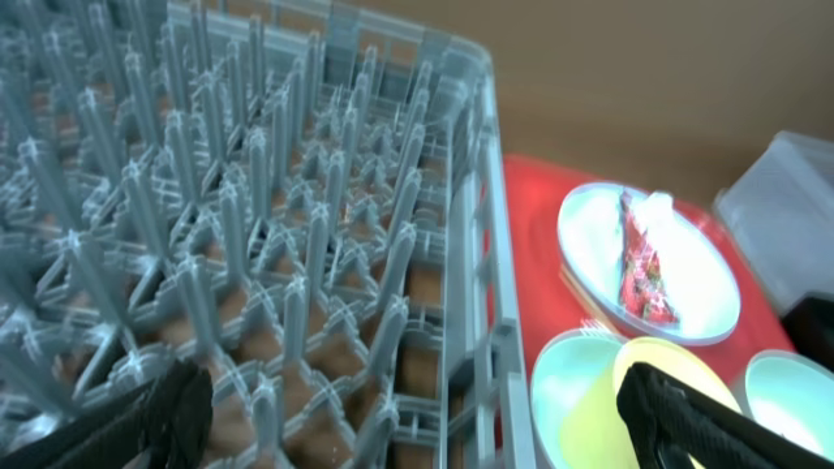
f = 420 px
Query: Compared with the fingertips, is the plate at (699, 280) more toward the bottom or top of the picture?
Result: top
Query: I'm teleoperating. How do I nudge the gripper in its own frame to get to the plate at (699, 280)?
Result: right: 28.2 centimeters / down: 15.3 centimeters / forward: 28.8 centimeters
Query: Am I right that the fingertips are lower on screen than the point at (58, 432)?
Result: no
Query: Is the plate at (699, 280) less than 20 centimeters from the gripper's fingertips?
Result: no
